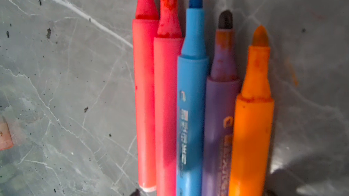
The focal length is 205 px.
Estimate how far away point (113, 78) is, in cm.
14.4
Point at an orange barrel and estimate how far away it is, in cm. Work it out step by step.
Location: (249, 161)
Endpoints: (232, 148), (268, 152)
Size in the image = √((268 − 232)² + (152 − 148)²) = 36 px
Real size ≈ 1.5 cm
Depth = focal length × real size ÷ size in the image = 205 × 1.5 ÷ 36 = 8.5 cm
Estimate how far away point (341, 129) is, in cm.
7.7
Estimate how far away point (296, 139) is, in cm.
8.6
